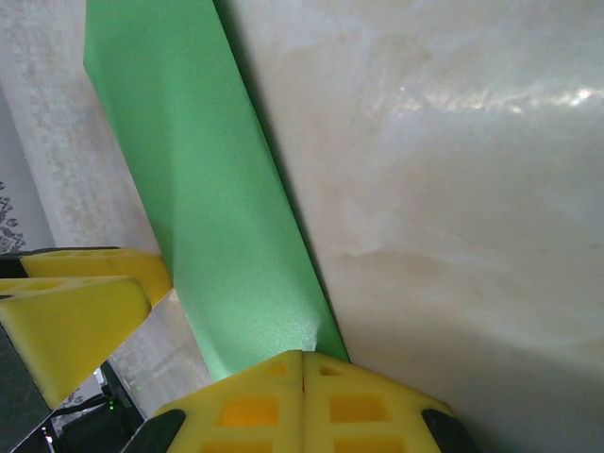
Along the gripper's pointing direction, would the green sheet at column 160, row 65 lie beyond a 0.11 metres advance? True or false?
False.

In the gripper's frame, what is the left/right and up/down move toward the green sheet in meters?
left 0.040, up 0.069

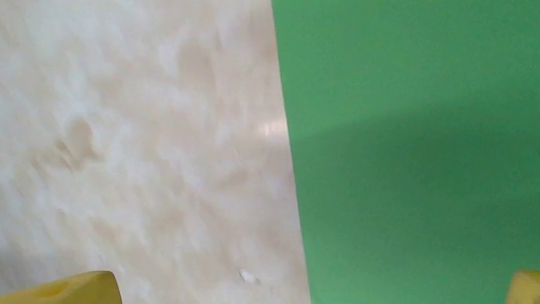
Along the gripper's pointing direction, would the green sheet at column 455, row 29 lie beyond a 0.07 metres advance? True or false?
False.

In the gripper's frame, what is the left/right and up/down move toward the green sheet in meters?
right 0.043, up 0.051

